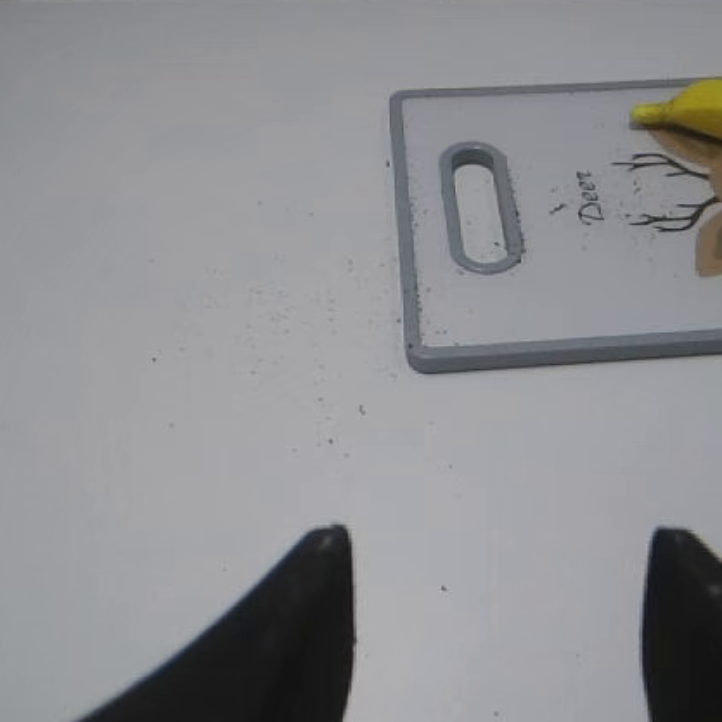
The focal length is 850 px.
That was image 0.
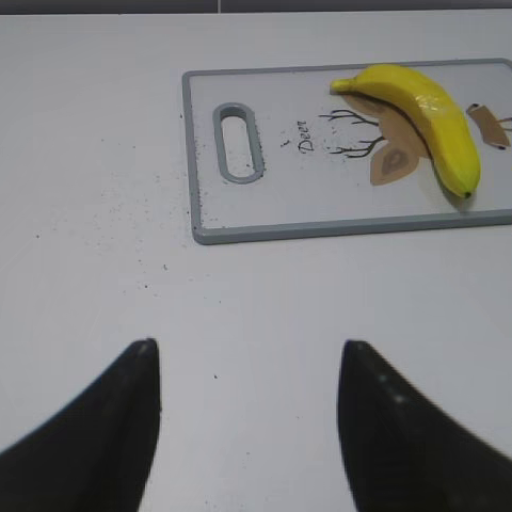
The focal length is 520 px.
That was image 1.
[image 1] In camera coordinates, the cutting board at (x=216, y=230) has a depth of 0.422 metres.
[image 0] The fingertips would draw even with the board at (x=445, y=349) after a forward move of 0.298 metres.
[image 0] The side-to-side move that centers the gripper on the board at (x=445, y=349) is 0.023 metres to the left.
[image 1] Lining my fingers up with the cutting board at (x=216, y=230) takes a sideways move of 0.024 metres to the left.
